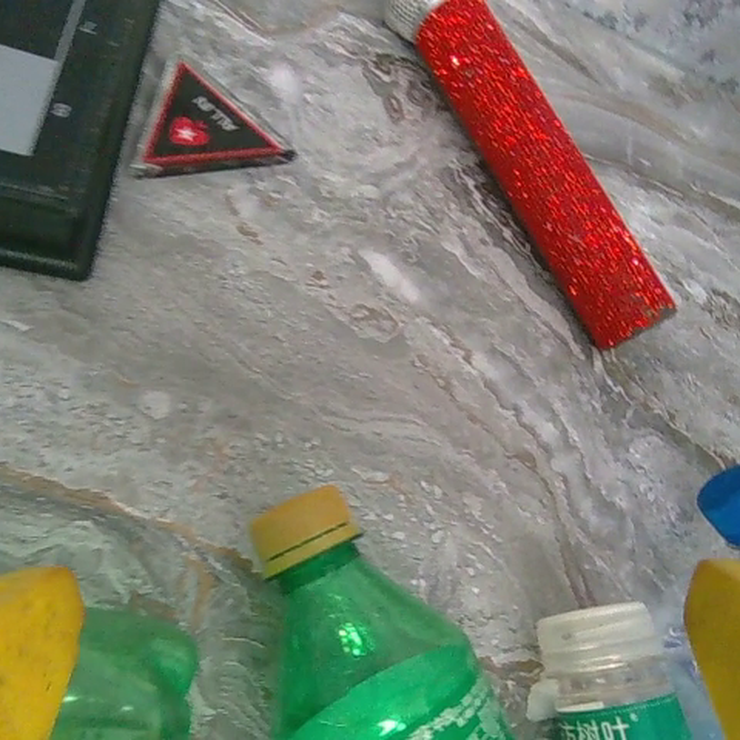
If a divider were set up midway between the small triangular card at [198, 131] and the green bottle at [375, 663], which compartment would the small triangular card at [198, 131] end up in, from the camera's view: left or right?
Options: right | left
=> left
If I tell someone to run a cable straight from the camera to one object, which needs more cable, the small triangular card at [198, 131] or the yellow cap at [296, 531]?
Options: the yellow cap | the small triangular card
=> the small triangular card
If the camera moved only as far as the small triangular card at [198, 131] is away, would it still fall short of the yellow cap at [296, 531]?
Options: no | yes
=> no
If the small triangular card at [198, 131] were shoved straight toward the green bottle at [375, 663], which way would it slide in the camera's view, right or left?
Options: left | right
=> right
